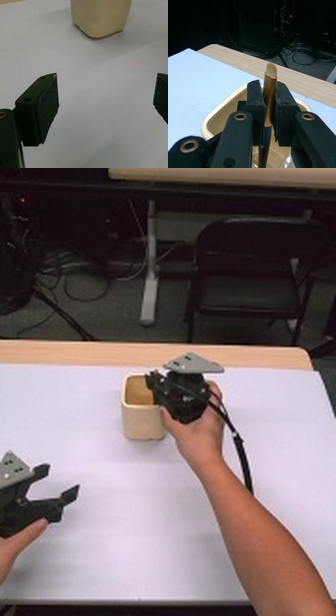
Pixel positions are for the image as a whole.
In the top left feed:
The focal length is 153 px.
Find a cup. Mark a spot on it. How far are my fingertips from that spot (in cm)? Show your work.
Where the fingertips would meet: pixel (103, 77), depth: about 10.8 cm
Cup: pixel (101, 17), depth: about 23.3 cm
Ahead = object depth - fingertip depth = 23.3 - 10.8 = 12.5 cm
Right of the fingertips: about 0.1 cm
Down from the fingertips: about -9.7 cm
Straight-line distance = sqrt(ahead^2 + right^2 + down^2) = sqrt(12.5^2 + 0.1^2 + (-9.7)^2) = 15.8 cm
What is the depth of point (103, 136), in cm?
16.1
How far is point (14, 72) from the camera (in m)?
0.205
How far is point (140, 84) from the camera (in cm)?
21.3
